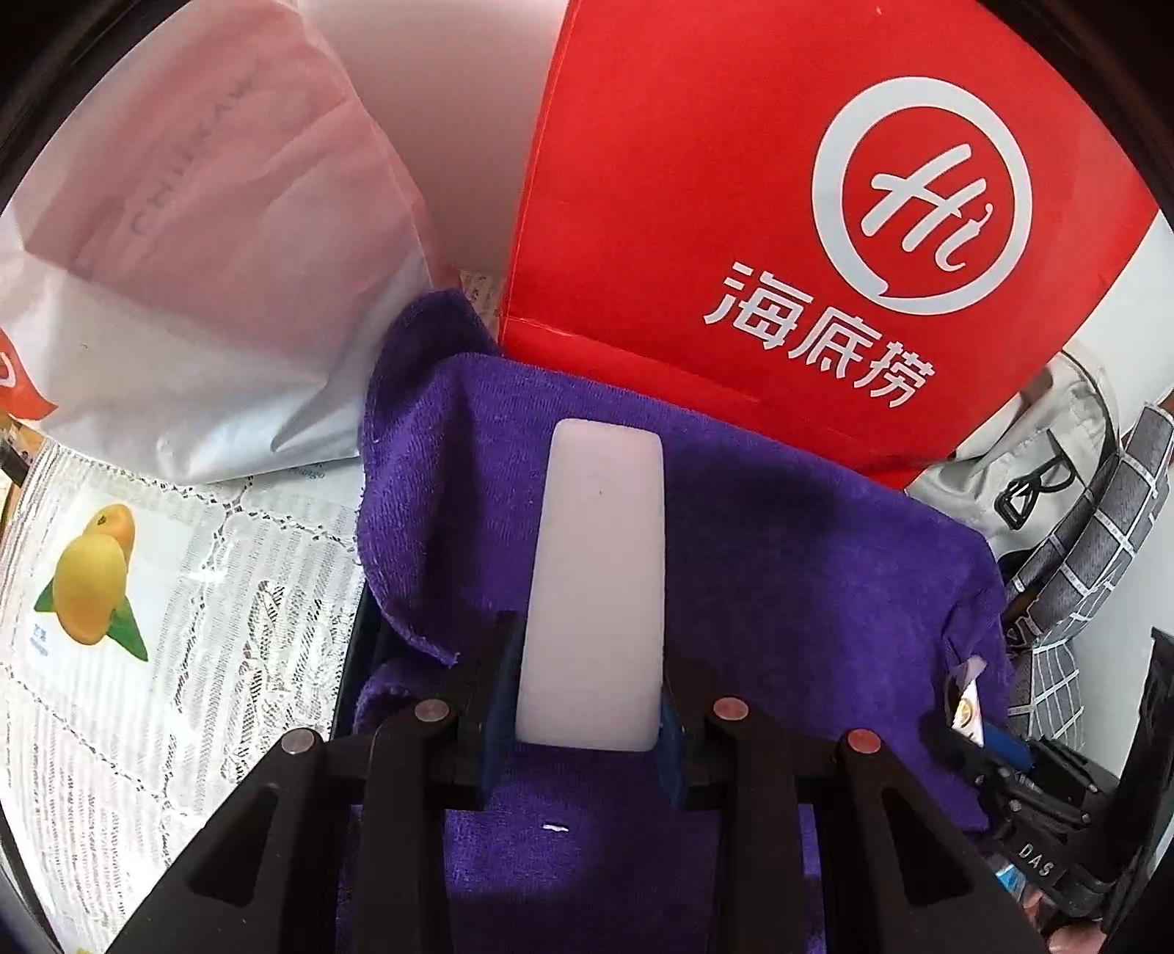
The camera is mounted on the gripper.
**Question:** When you look at this photo, can you tell me which of the two, the red paper bag or the purple towel, is positioned farther away from the camera that took it?
**Answer:** the purple towel

**Question:** Give me the width of the white foam block, please. Use cm. No need to be exact.
**Answer:** 3 cm

**Question:** Estimate the distance from the camera to the white foam block. Use cm. No need to be exact.
**Answer:** 10 cm

**Question:** how far is the purple towel at (x=807, y=573) from the red paper bag at (x=771, y=183) in real life
Use cm. No need to be exact.
**Answer:** 16 cm

